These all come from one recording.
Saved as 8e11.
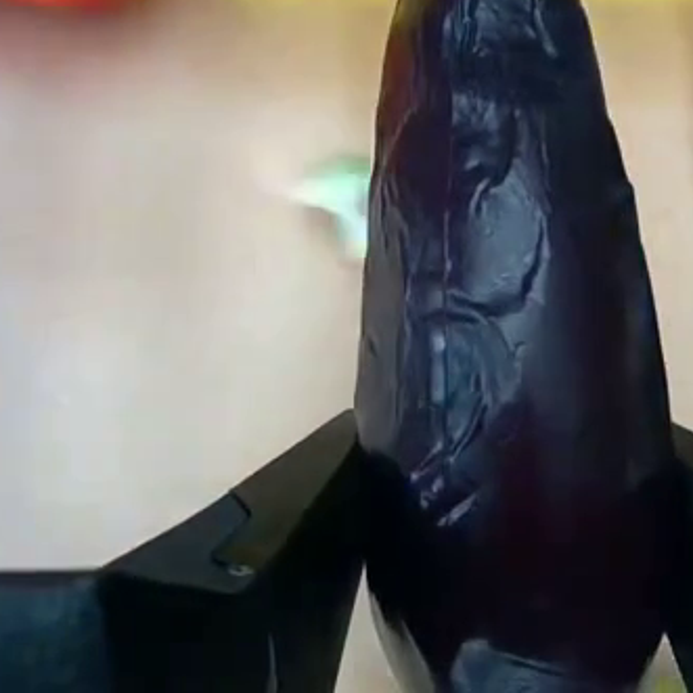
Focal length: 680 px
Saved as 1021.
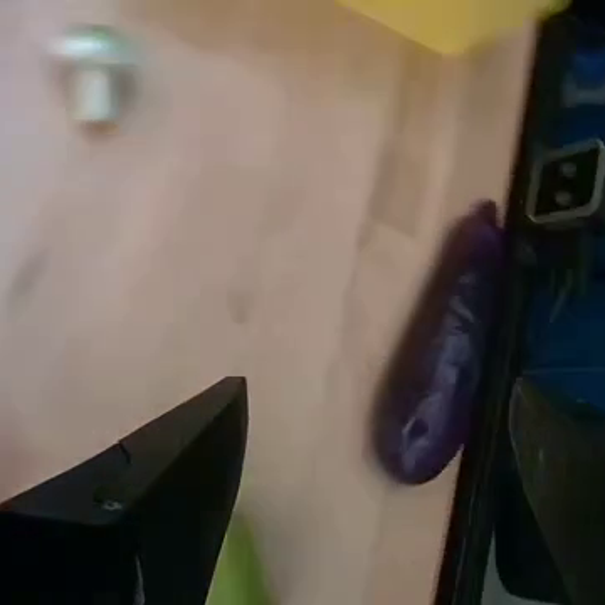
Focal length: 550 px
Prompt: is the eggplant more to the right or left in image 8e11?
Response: right

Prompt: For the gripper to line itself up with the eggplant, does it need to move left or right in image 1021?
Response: right

